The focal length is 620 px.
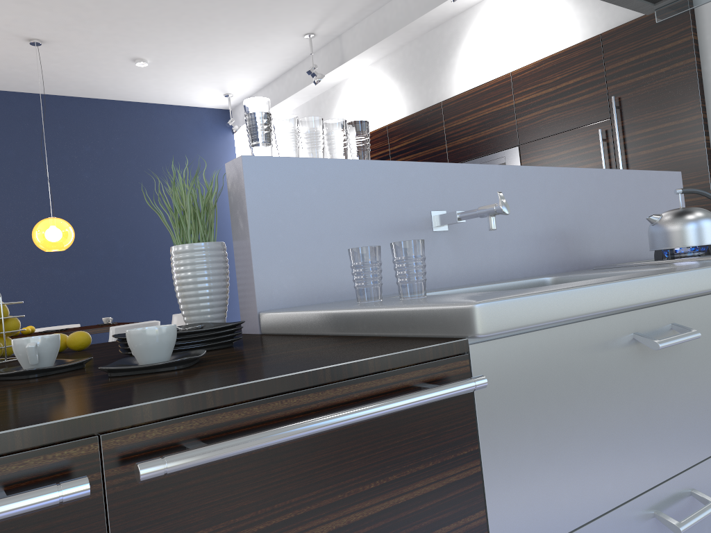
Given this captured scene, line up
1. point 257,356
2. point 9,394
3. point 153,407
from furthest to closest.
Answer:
point 257,356
point 9,394
point 153,407

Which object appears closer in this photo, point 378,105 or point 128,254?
point 378,105

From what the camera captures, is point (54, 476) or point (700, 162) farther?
point (700, 162)

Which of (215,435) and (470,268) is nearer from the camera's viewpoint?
(215,435)

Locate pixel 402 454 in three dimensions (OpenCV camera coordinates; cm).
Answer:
(7, 26, 86)

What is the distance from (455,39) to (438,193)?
4054mm

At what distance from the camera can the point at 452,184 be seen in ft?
6.40

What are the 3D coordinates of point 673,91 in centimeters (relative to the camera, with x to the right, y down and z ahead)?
(203, -112, 393)

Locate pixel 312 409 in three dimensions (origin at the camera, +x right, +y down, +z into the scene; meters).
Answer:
(-0.05, 0.18, 0.78)

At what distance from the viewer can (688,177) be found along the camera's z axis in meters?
3.90

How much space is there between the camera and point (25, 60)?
243 inches

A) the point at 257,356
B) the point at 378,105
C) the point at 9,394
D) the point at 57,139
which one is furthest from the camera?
the point at 57,139

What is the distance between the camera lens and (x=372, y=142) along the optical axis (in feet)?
21.2

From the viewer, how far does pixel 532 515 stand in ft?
3.29

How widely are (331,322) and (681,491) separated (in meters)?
0.80

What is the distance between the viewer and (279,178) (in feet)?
5.20

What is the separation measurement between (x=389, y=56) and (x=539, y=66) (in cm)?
195

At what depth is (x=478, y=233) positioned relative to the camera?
78.8 inches

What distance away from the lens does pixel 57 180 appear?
719cm

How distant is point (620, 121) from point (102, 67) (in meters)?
5.21

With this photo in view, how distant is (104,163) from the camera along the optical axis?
7.51 m

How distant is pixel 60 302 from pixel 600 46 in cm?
615

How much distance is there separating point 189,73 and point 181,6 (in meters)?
1.68
